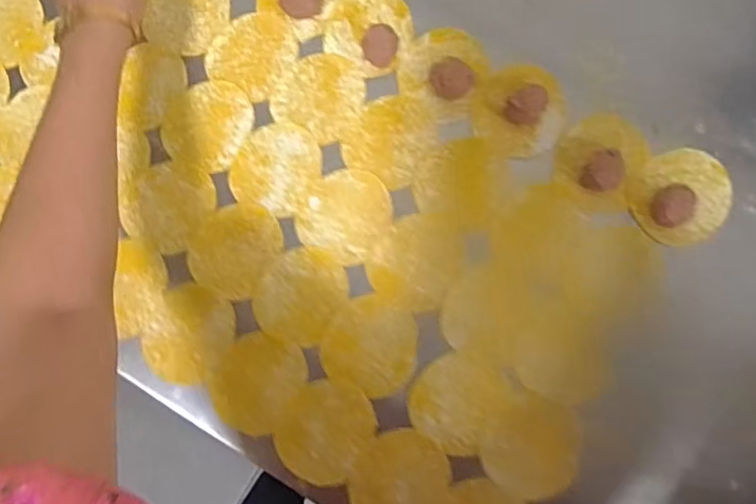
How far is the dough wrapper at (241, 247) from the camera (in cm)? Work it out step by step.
Endpoints: (260, 208), (206, 290)
Physical size ≈ 8.8 cm
Apparent size = √((260 - 206)² + (290 - 208)²) = 98 px
Focal length ≈ 610 px
Distance = focal length · physical size / apparent size = 610 · 8.8 / 98 = 54.8 cm
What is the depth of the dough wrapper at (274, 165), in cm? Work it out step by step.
Endpoints: (301, 128), (251, 205)
Physical size ≈ 8.4 cm
Apparent size = √((301 - 251)² + (205 - 128)²) = 92 px
Distance = focal length · physical size / apparent size = 610 · 8.4 / 92 = 55.7 cm
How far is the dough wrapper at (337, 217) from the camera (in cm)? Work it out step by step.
Endpoints: (368, 173), (329, 254)
Physical size ≈ 8.1 cm
Apparent size = √((368 - 329)² + (254 - 173)²) = 90 px
Distance = focal length · physical size / apparent size = 610 · 8.1 / 90 = 54.9 cm
